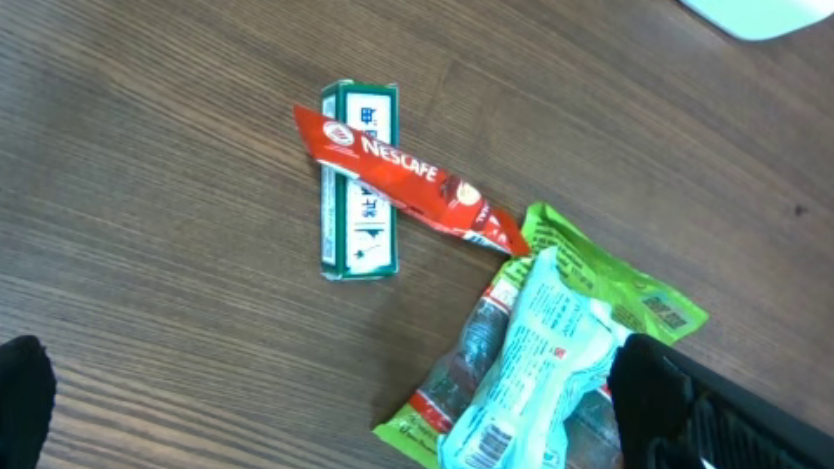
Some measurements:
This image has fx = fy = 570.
If this photo were mirrored left-to-right, would the red sachet at pixel (421, 188) appear on the left or right of the snack packet at pixel (655, 311)? Answer: right
A list of the two items meant to run from left to right was accidentally written right to left. Which item heads that mistaken list, the red sachet at pixel (421, 188) or the snack packet at pixel (655, 311)? Answer: the snack packet
Which of the red sachet at pixel (421, 188) or the snack packet at pixel (655, 311) sits with a smaller gap to the image's lower border? Answer: the snack packet
